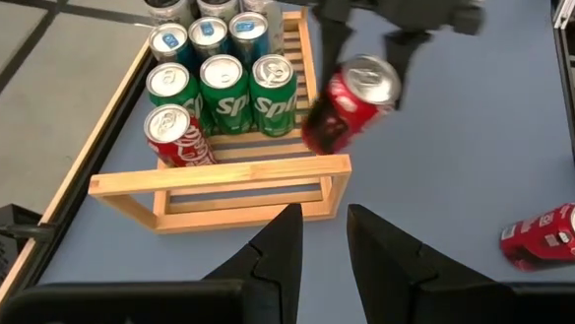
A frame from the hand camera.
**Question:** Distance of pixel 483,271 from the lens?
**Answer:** ~42.2 cm

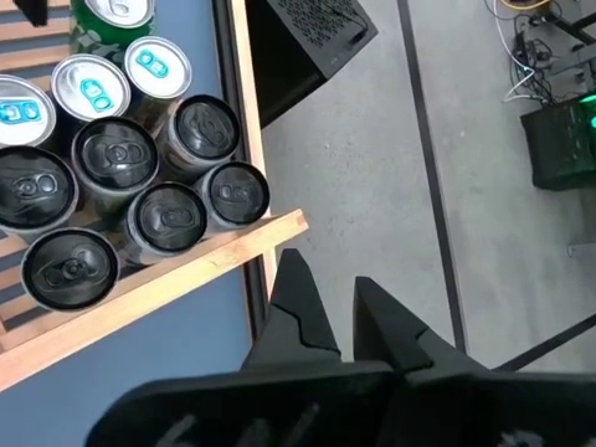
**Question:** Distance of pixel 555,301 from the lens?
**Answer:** ~239.2 cm

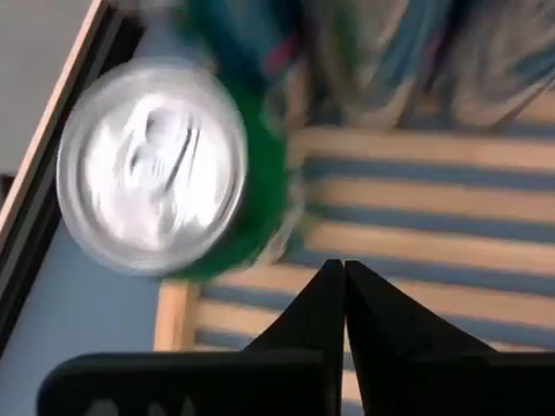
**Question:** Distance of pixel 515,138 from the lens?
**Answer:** ~19.0 cm

